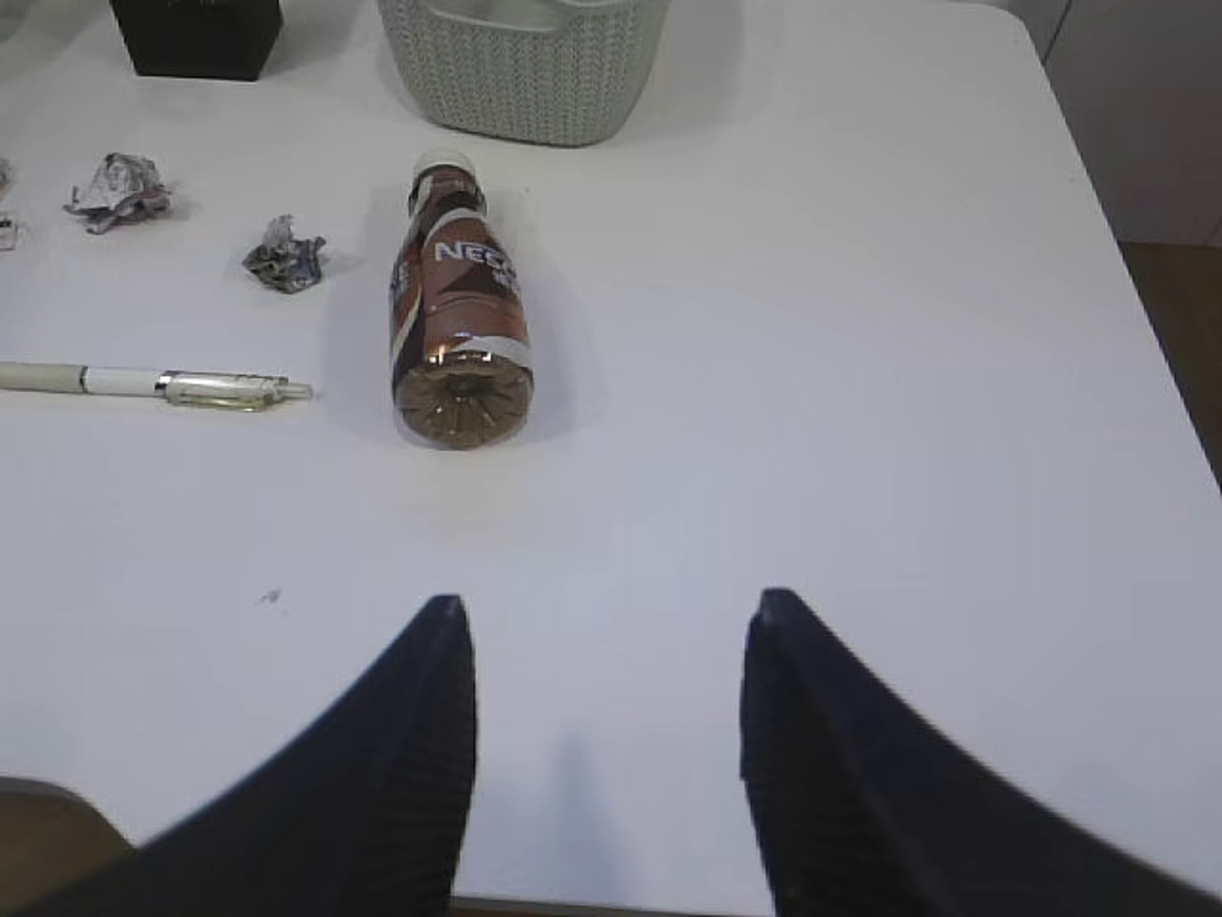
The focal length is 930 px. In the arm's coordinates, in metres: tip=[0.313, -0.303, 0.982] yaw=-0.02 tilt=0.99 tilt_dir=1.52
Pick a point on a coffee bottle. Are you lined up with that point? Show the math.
Coffee bottle: at (461, 344)
Spot straight below the gripper: (563, 858)
Gap right in the picture ≈ -0.043 m
Gap up in the picture ≈ 0.177 m
Picture right, in the arm's axes = (cos(yaw), sin(yaw)) = (cos(-0.02), sin(-0.02)) = (1.000, -0.020)
Picture up, in the arm's axes = (-sin(yaw), cos(yaw)) = (0.020, 1.000)
Move = gap right * picture right + gap up * picture up = -0.043 * (1.000, -0.020) + 0.177 * (0.020, 1.000) = (-0.039, 0.178) m
Goal = tip + move = (0.313, -0.303) + (-0.039, 0.178) = (0.274, -0.125) m
Distance to move = sqrt((-0.039)^2 + 0.178^2) = 0.182 m
Lined up (within 0.02 m)? 0.182 >= 0.02, so no
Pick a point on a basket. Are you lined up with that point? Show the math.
Basket: at (537, 71)
Spot straight below the gripper: (563, 858)
Gap right in the picture ≈ -0.017 m
Gap up in the picture ≈ 0.374 m
Picture right, in the arm's axes = (cos(yaw), sin(yaw)) = (cos(-0.02), sin(-0.02)) = (1.000, -0.020)
Picture up, in the arm's axes = (-sin(yaw), cos(yaw)) = (0.020, 1.000)
Move = gap right * picture right + gap up * picture up = -0.017 * (1.000, -0.020) + 0.374 * (0.020, 1.000) = (-0.010, 0.374) m
Goal = tip + move = (0.313, -0.303) + (-0.010, 0.374) = (0.303, 0.071) m
Distance to move = sqrt((-0.010)^2 + 0.374^2) = 0.374 m
Lined up (within 0.02 m)? 0.374 >= 0.02, so no
